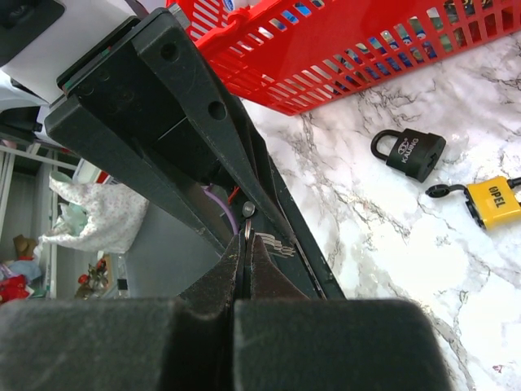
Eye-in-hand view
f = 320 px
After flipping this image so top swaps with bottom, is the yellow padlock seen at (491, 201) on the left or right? right
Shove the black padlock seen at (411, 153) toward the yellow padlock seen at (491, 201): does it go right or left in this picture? right
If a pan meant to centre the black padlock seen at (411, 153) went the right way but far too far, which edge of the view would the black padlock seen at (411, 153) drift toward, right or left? left
